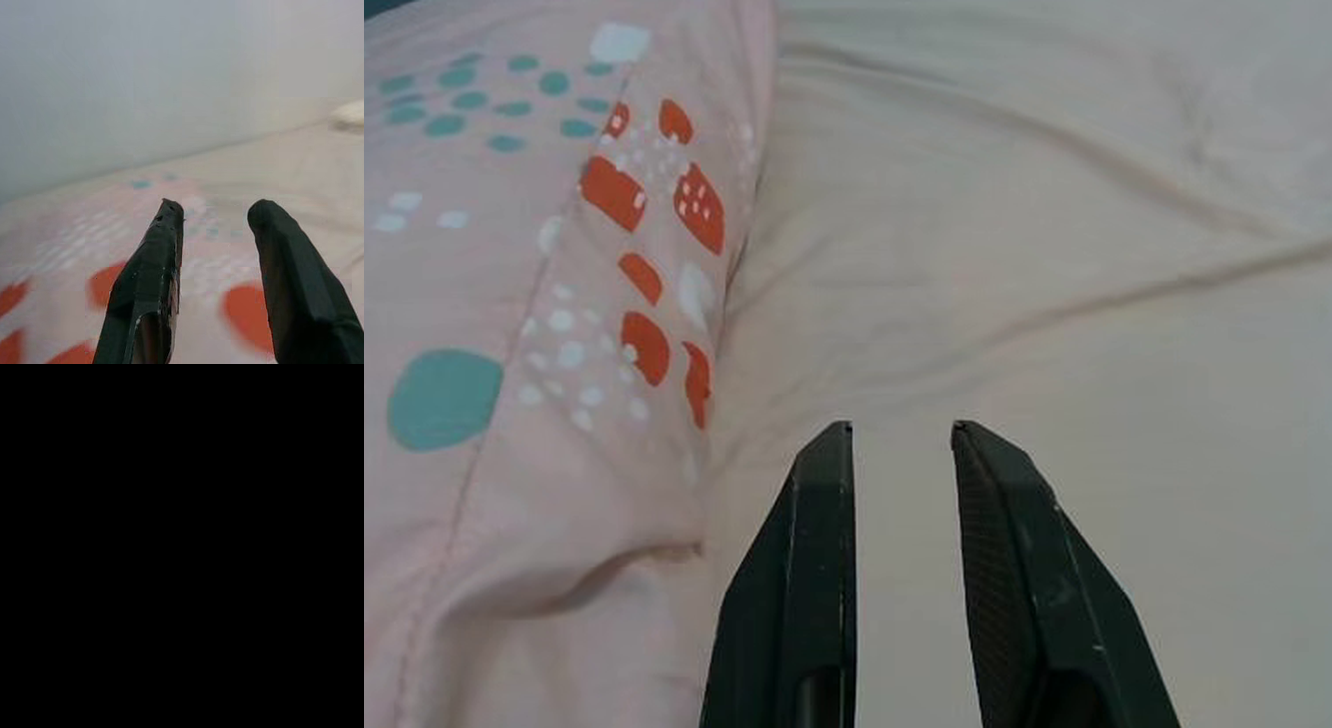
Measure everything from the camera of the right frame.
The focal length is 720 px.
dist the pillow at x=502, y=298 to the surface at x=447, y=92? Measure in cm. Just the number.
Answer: 12.6
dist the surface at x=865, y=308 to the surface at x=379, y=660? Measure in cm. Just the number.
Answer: 26.9
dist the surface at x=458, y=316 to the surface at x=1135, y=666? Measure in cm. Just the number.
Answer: 19.0
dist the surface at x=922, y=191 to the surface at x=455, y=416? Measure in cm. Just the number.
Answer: 31.6
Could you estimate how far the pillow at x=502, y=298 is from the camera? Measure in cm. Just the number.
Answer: 20.7
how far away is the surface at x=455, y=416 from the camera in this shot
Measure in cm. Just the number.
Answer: 17.4
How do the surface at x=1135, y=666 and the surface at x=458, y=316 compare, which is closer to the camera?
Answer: surface at x=1135, y=666
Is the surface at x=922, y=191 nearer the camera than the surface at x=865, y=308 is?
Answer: no
